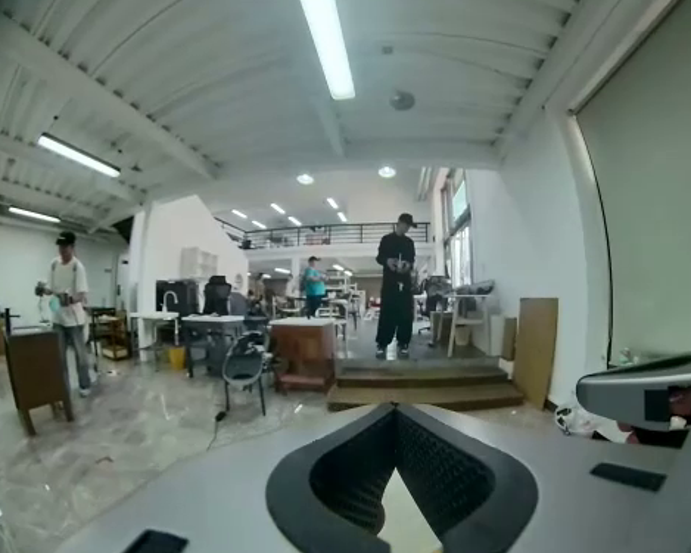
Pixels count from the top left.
Operator: What is the distance between the camera and the spot at pixel [271, 385], in m? Number only.
Robot: 2.44
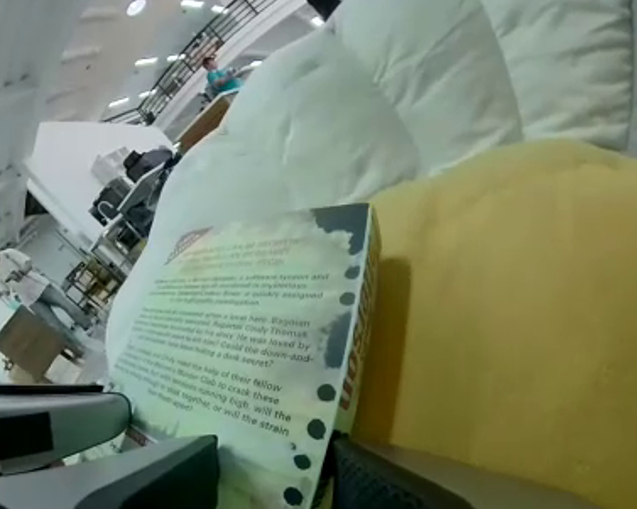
Operator: What is the distance between the camera and the spot at pixel [76, 224], in m? Number only.
Robot: 3.08
